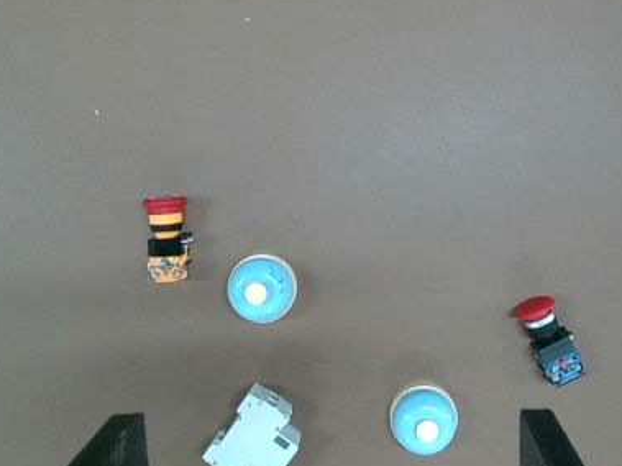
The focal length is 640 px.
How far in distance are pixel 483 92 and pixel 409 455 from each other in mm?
355

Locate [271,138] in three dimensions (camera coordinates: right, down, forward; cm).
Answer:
(-3.6, -9.0, 60.5)

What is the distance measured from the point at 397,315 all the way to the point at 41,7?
44.7 centimetres

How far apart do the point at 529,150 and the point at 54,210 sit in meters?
0.45

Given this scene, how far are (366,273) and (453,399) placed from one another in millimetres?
148

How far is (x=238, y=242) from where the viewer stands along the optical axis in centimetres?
61.4

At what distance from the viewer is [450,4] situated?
0.58m

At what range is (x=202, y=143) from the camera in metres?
0.61

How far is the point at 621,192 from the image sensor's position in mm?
583

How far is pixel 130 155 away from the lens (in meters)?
0.62

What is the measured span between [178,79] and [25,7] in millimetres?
160

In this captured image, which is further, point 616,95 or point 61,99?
point 61,99

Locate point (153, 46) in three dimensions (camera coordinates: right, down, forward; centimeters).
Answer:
(-14.8, -17.7, 60.7)

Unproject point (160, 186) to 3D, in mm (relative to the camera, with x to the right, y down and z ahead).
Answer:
(-141, -45, 616)

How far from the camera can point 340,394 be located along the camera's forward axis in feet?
2.03

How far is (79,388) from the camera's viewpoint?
0.63 m

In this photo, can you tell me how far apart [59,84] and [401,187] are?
1.107ft

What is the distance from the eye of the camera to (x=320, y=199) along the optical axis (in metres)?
0.61

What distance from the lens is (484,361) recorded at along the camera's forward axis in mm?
606
